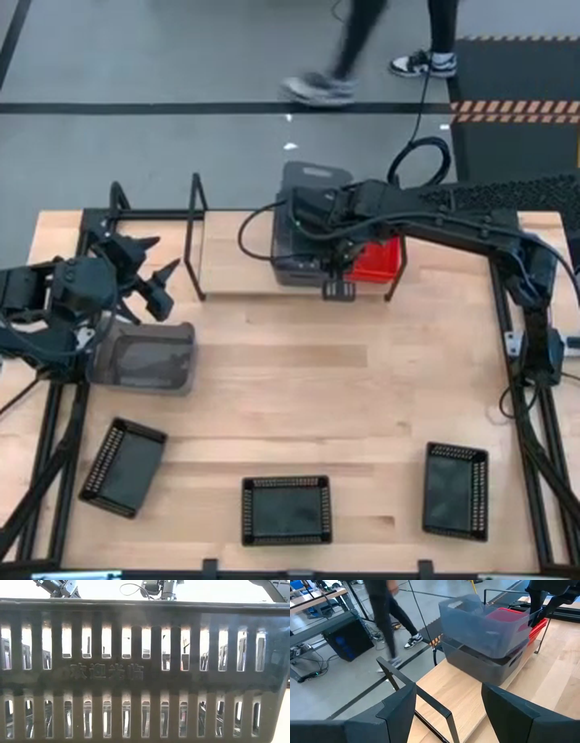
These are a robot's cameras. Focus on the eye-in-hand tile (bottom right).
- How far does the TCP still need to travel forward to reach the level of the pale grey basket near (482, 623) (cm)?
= 18.6
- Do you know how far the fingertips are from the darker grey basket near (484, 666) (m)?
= 0.244
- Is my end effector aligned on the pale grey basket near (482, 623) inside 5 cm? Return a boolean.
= False
